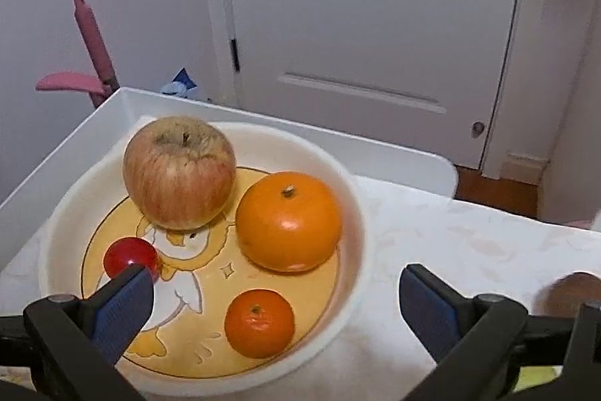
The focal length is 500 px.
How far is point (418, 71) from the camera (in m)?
1.256
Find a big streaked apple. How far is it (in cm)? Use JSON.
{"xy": [178, 172], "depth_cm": 28.0}
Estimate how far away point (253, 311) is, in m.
0.240
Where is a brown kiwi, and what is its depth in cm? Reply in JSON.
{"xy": [575, 285], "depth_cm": 23.4}
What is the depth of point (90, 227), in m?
0.320
